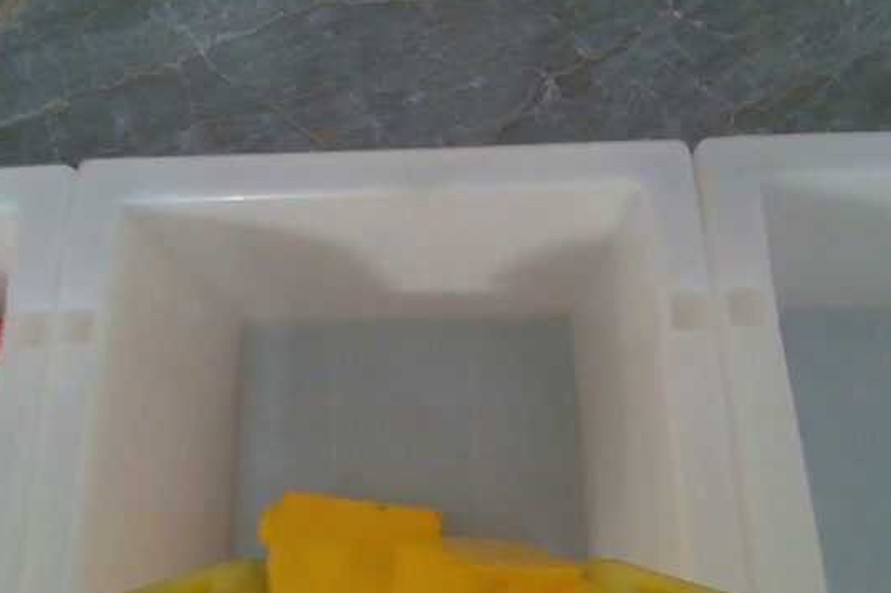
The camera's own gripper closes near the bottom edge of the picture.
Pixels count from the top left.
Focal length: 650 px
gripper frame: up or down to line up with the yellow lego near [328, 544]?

down

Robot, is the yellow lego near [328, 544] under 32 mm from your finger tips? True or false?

false

